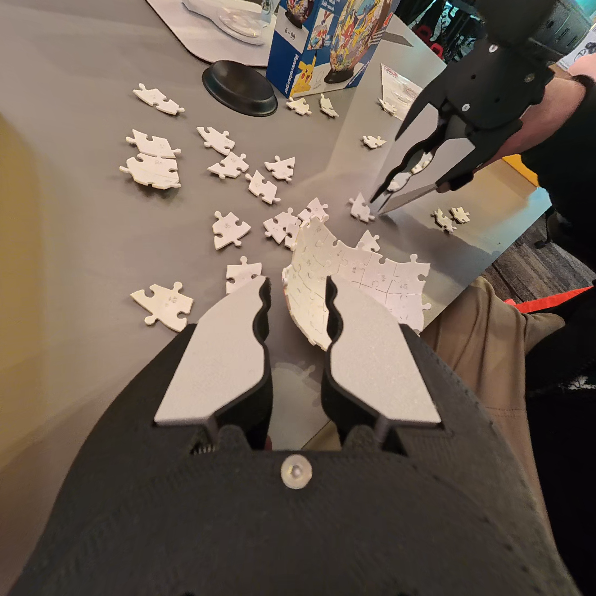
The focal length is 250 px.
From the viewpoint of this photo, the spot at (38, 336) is 13.9 centimeters away.
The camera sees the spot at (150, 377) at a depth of 7.2 centimeters.
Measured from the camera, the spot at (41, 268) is 15.3 centimeters away.
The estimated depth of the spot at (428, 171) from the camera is 25.2 centimeters.
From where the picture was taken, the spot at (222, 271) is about 19.7 centimeters away.
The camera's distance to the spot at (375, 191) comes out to 28.8 centimeters.
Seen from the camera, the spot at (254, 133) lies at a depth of 28.4 centimeters.
